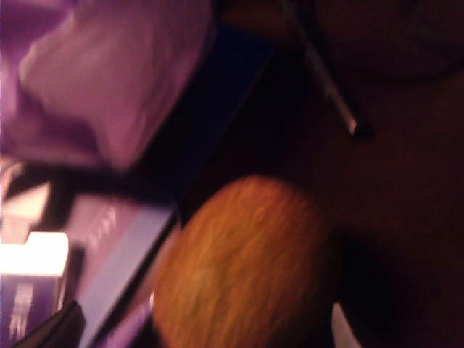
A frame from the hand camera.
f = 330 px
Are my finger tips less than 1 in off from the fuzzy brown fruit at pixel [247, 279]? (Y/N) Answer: Y.
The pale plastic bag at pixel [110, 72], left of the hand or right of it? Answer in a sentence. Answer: To grasp the pale plastic bag at pixel [110, 72], the jaws have to slide left.
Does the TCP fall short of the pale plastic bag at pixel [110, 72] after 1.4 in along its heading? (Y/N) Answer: Y.
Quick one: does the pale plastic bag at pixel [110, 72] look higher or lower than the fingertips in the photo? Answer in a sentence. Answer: The pale plastic bag at pixel [110, 72] is higher in the photo.
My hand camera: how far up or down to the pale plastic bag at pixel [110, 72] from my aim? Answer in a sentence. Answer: The vertical component of the pale plastic bag at pixel [110, 72]'s offset from the gripper axis, in the wrist image, is 2.2 in up.
